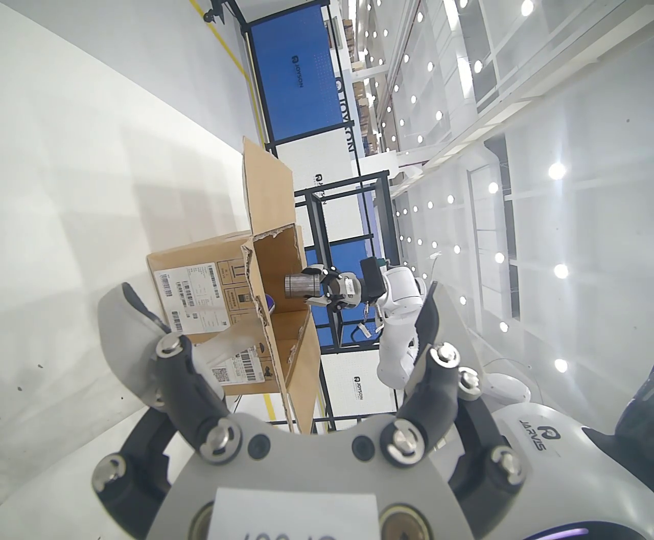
[request] Please compare pixel (80, 249) and pixel (313, 72) and say which is nearer to the camera.
[reply] pixel (80, 249)
[request] What's the 3D distance pixel (313, 72) to pixel (80, 249), in metres?
[reply] about 3.65 m
[request] How much distance lies between pixel (411, 199) and pixel (439, 103), point to point, in metres?
[reply] about 2.22 m
[request] From where this photo was taken, how far away is pixel (258, 388), in metres?
[reply] about 0.36 m
[request] Which is farther away in this picture, pixel (434, 222) or pixel (292, 157)?
[reply] pixel (434, 222)
